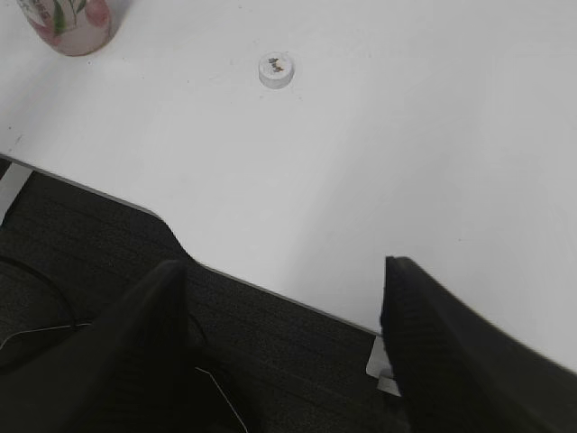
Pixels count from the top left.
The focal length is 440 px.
<question>is point (199, 216) behind point (109, 293) depth-wise
Write 1 for yes and 0 for no.</question>
<answer>0</answer>
<question>Can you tell me which is farther away, point (335, 383) or point (514, 189)?</question>
<answer>Point (335, 383).</answer>
<question>Any idea how far point (242, 179) is from point (199, 216)? Roughly is fine.</question>
<answer>44 millimeters.</answer>
<question>Give me the range from the camera to point (242, 179). Roughly is fine.</question>
<answer>349 millimeters.</answer>
<question>what depth is point (391, 139) at
Roughly is fine.</question>
<answer>357 millimeters.</answer>
<question>How far does the camera sit from point (518, 26)? Roughly is fine.</question>
<answer>390 millimeters.</answer>
